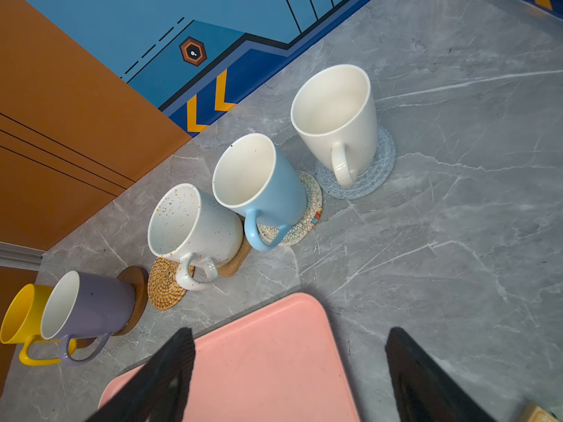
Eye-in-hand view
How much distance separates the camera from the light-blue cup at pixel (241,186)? 29.5 centimeters.
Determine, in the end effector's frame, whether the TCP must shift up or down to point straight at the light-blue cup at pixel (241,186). Down.
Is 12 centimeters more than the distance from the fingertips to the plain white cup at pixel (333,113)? No.
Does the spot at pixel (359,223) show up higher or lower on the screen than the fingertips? Higher.
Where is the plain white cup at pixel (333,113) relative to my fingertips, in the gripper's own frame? Right by 5.1 centimeters; up by 5.1 centimeters; forward by 23.7 centimeters.
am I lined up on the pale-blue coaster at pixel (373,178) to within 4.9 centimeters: No.
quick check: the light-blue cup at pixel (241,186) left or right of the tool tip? Left.
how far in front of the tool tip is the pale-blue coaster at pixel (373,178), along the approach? 21.2 centimeters.
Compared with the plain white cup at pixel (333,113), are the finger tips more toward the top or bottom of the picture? Bottom.
